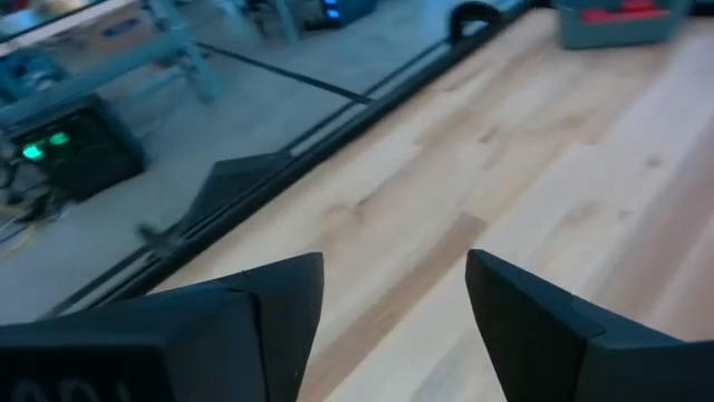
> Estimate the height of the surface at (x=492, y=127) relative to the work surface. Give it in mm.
0
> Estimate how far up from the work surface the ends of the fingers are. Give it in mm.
184
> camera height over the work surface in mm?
274
